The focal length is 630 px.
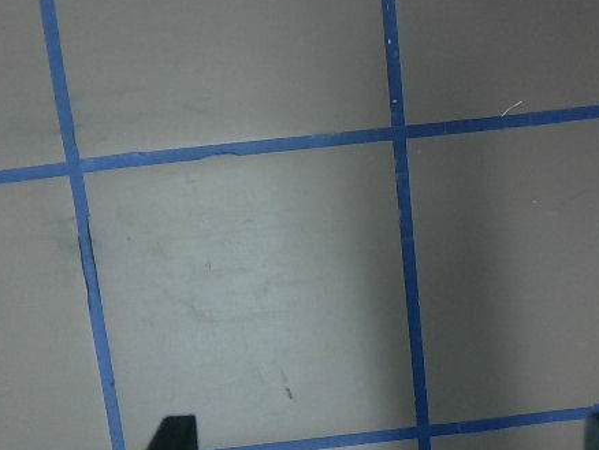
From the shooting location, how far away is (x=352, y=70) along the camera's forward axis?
45.6cm

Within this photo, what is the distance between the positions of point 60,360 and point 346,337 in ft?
0.724

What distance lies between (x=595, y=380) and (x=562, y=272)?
0.309 ft

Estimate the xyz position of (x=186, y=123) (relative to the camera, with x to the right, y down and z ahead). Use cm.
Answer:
(-8.3, -7.4, 46.7)

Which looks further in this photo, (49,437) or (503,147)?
(49,437)

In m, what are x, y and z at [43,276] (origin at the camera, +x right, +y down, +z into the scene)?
(-0.193, 0.039, 0.492)

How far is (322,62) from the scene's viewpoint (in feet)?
1.496

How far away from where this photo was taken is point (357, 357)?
19.60 inches

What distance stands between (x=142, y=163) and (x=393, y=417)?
27.7 cm

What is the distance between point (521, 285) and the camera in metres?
0.483

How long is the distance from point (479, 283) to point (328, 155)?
15.3 centimetres

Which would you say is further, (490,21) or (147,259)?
(147,259)

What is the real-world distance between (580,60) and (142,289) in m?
0.369

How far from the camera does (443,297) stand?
48.7 cm

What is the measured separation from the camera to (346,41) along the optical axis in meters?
0.453

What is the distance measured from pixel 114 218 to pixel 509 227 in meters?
0.298

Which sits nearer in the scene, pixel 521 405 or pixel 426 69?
pixel 426 69

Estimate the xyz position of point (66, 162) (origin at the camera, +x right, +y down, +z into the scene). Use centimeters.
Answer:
(-17.1, -4.7, 47.5)

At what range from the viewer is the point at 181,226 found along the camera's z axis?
48.2cm

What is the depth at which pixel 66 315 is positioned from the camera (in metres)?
0.497

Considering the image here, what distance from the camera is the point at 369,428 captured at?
1.669 ft
